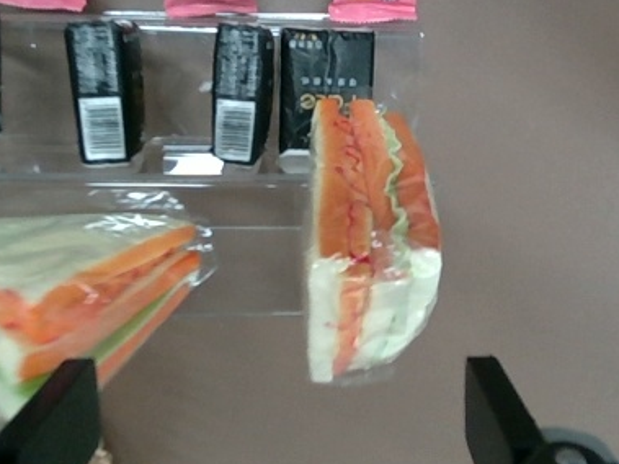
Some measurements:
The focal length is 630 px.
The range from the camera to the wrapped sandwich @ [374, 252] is 9.2in.
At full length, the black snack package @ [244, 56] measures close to 2.8in.
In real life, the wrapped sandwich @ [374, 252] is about 5.2in long.
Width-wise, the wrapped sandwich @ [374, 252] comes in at 1.9in.
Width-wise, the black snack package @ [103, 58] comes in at 1.4in.
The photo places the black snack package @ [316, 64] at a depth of 13.8in.
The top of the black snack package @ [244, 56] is 5.7in above the tabletop.
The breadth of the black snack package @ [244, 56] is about 1.2in.
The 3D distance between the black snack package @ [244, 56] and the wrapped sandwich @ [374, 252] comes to 5.4in.
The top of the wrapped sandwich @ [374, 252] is 10.1in above the tabletop.
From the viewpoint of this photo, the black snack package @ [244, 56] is 12.7in away.
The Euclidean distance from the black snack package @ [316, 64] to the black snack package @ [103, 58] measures 4.4in.
